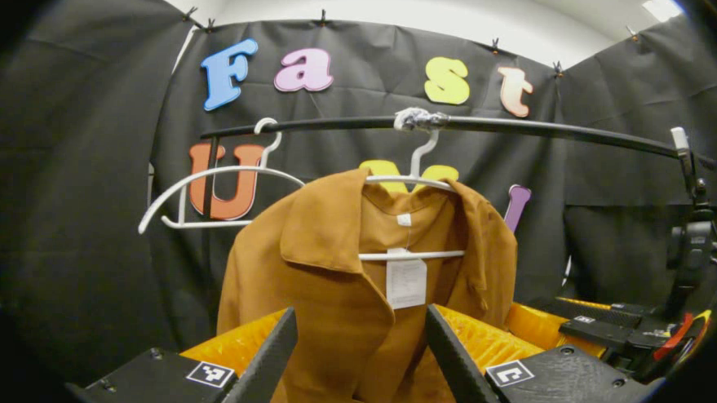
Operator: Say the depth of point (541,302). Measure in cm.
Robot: 77.2 centimeters
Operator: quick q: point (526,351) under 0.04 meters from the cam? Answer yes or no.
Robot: no
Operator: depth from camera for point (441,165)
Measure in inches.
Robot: 30.0 inches
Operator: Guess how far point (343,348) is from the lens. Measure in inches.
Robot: 9.0 inches
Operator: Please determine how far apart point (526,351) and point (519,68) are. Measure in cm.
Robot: 109.7 centimeters
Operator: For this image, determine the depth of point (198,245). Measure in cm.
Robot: 76.2 centimeters
